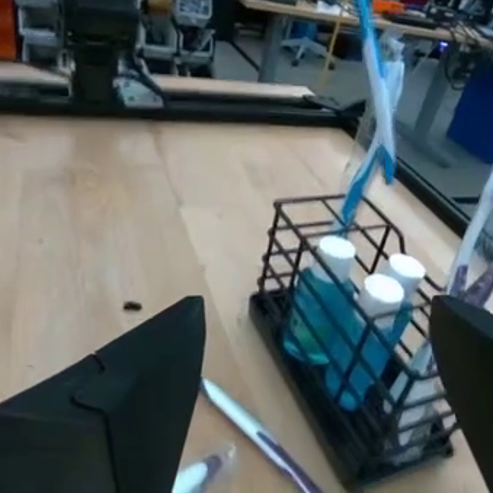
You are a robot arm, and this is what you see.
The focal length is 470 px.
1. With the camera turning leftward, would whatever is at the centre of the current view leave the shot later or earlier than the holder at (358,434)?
later
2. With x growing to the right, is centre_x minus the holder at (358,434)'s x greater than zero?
no
